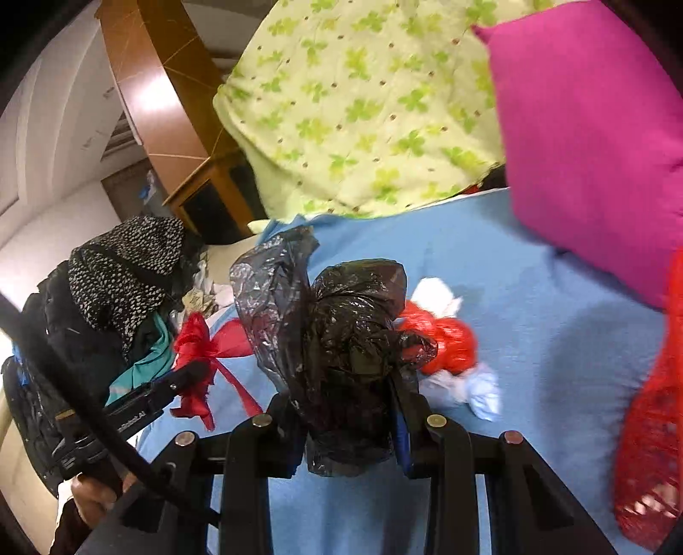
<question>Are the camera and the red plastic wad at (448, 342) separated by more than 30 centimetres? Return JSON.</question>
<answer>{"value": false}</answer>
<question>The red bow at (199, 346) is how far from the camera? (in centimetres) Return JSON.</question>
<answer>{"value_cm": 21.4}</answer>
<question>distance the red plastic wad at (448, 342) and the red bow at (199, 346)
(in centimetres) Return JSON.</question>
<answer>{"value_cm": 23.0}</answer>
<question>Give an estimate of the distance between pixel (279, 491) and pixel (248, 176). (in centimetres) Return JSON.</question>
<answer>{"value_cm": 116.8}</answer>
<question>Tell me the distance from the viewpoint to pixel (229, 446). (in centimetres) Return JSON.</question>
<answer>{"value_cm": 6.4}</answer>
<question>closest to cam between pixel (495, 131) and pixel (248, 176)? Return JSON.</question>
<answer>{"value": "pixel (495, 131)"}</answer>
